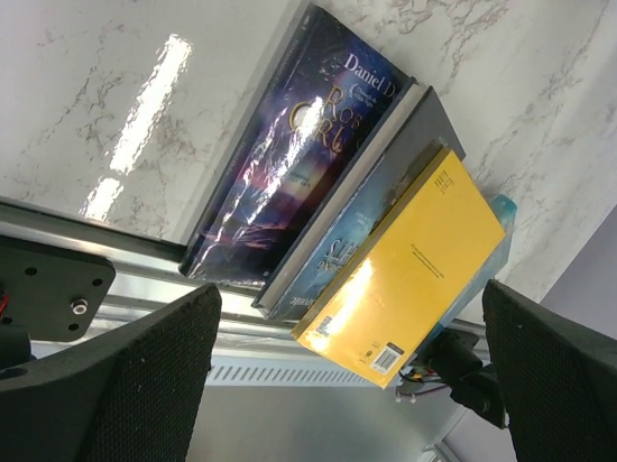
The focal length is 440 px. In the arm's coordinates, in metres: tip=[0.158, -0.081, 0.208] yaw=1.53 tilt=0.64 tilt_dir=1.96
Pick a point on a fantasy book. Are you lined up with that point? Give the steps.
Fantasy book: at (291, 155)
Spot straight below the gripper: (174, 111)
Gap right in the image: about 0.071 m
Gap up in the image: about -0.042 m
Image right, in the arm's axes = (cos(yaw), sin(yaw)) = (cos(1.53), sin(1.53)) = (0.041, 0.999)
Image up, in the arm's axes = (-sin(yaw), cos(yaw)) = (-0.999, 0.041)
Move = gap right * image right + gap up * image up = 0.071 * (0.041, 0.999) + (-0.042) * (-0.999, 0.041) = (0.045, 0.069) m
Goal = tip + move = (0.158, -0.081) + (0.045, 0.069) = (0.203, -0.012) m
Distance to move = sqrt(0.045^2 + 0.069^2) = 0.082 m
Lined up (within 0.02 m)? 0.082 >= 0.02, so no
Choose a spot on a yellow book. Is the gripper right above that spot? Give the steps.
Yellow book: at (408, 261)
Spot straight below the gripper: (174, 111)
Gap right in the image: about 0.163 m
Gap up in the image: about -0.160 m
Image right, in the arm's axes = (cos(yaw), sin(yaw)) = (cos(1.53), sin(1.53)) = (0.041, 0.999)
Image up, in the arm's axes = (-sin(yaw), cos(yaw)) = (-0.999, 0.041)
Move = gap right * image right + gap up * image up = 0.163 * (0.041, 0.999) + (-0.160) * (-0.999, 0.041) = (0.167, 0.156) m
Goal = tip + move = (0.158, -0.081) + (0.167, 0.156) = (0.325, 0.075) m
Distance to move = sqrt(0.167^2 + 0.156^2) = 0.229 m
Lined up (within 0.02 m)? 0.229 >= 0.02, so no
